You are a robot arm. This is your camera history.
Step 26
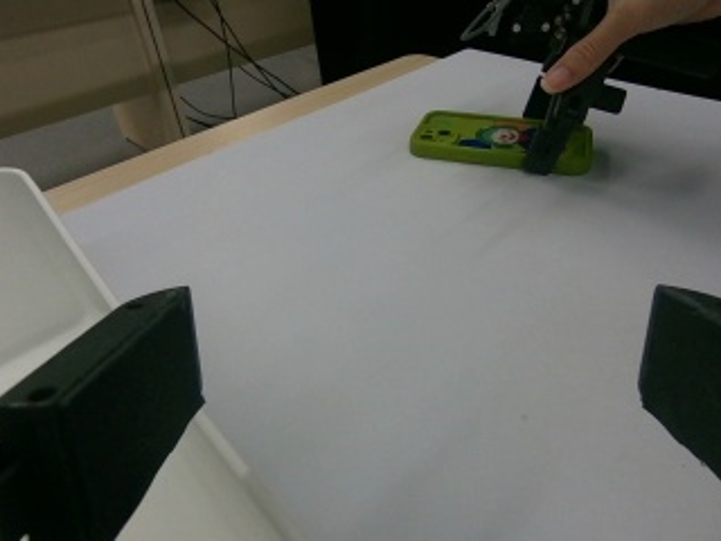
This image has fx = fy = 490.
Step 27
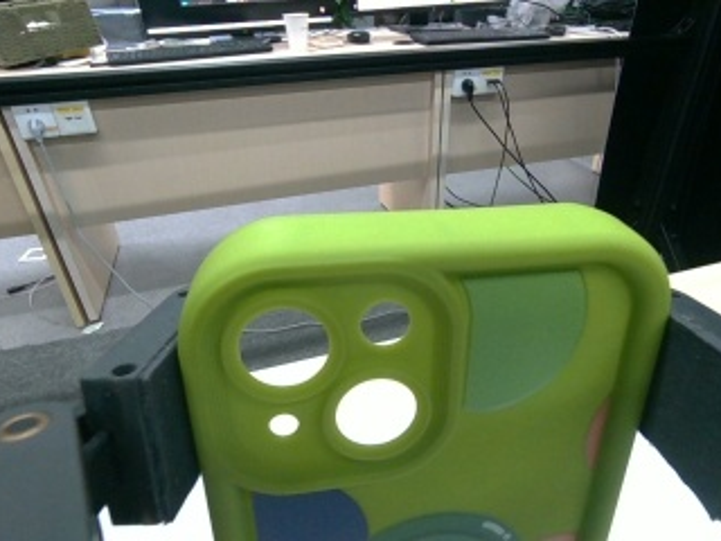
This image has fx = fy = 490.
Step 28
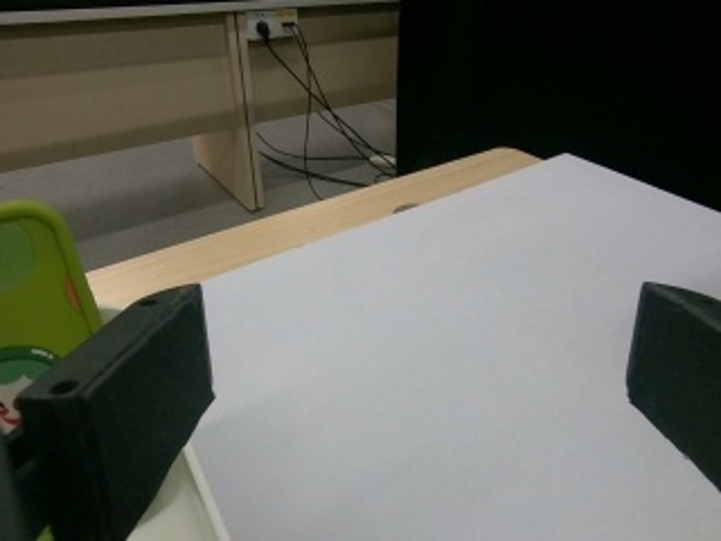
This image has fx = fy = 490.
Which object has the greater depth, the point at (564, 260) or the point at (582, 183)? the point at (582, 183)
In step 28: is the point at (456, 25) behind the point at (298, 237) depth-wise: yes
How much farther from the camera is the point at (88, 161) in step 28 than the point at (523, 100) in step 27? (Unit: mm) 651 millimetres
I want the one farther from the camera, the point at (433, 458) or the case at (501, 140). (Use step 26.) the case at (501, 140)
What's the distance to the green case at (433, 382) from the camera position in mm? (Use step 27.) approx. 81 millimetres
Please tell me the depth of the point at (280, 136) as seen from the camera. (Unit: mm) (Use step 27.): approx. 1507 millimetres
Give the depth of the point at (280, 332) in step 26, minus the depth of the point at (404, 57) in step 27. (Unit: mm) -742 millimetres
